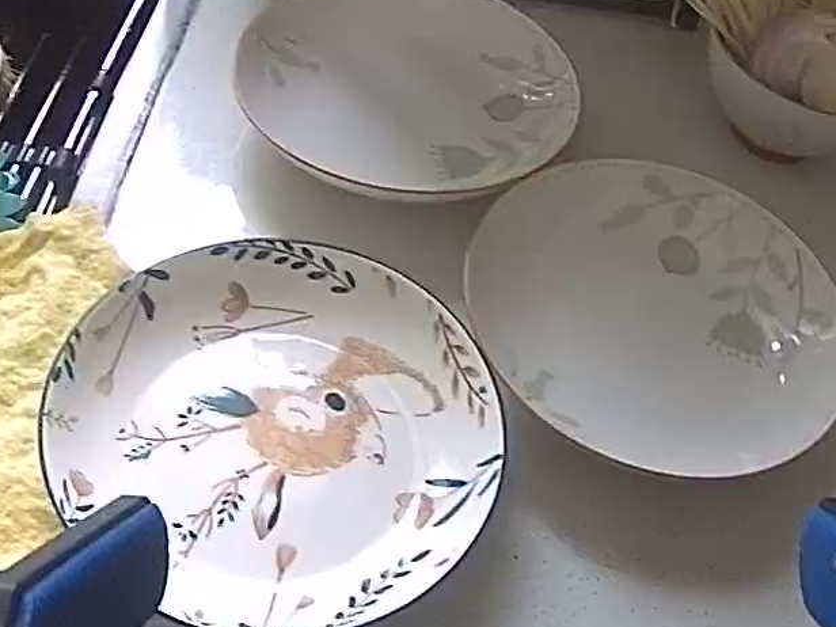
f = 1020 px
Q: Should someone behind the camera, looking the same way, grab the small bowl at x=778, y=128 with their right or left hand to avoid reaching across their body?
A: Right
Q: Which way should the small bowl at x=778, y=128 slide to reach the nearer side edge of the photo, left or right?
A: Right
